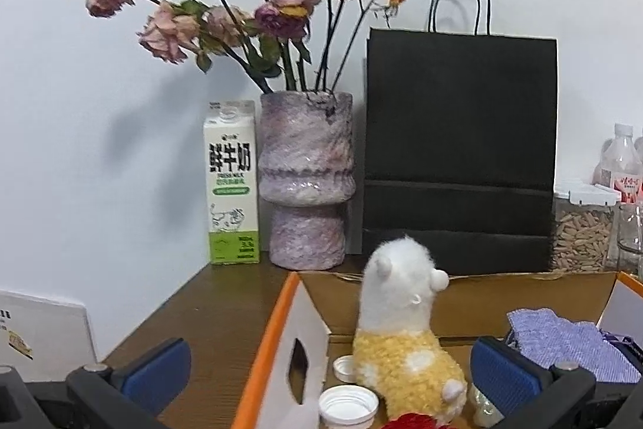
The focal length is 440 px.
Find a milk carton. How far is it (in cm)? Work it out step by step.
Position in the image: (231, 123)
Endpoints: (228, 102), (234, 262)
Size in pixels = sqrt((234 - 228)^2 + (262 - 102)^2) = 160 px
True size ≈ 23.2 cm
Distance = focal length * true size / size in pixels = 440 * 23.2 / 160 = 63.8 cm
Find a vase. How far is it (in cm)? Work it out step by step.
Position in the image: (306, 157)
Endpoints: (258, 182), (353, 179)
Size in pixels = sqrt((353 - 258)^2 + (182 - 179)^2) = 95 px
True size ≈ 12.9 cm
Distance = focal length * true size / size in pixels = 440 * 12.9 / 95 = 59.7 cm
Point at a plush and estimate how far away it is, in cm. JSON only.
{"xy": [401, 362], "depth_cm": 28.4}
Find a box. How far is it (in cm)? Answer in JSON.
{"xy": [303, 333], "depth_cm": 33.9}
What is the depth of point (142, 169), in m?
0.727
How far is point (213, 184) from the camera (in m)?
0.604
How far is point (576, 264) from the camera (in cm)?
56.1
